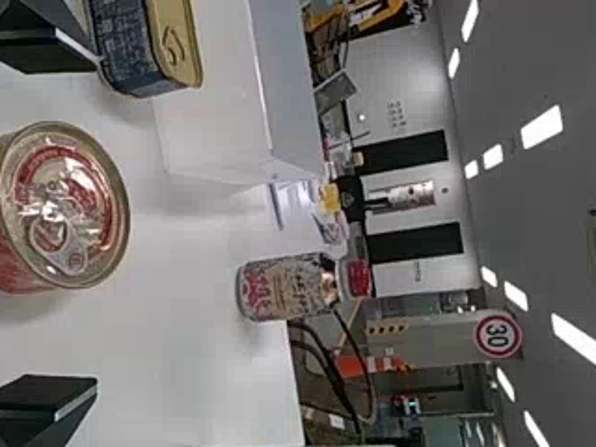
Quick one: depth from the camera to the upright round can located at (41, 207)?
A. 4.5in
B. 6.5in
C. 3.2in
B.
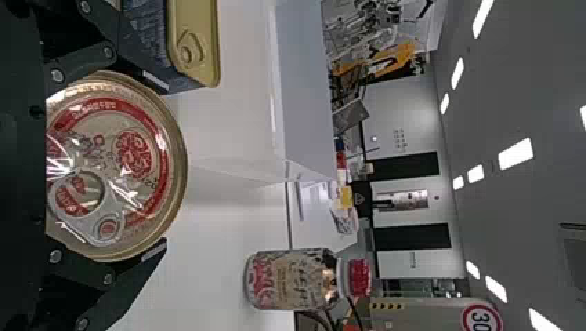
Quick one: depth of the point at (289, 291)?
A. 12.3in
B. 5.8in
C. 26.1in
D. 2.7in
A.
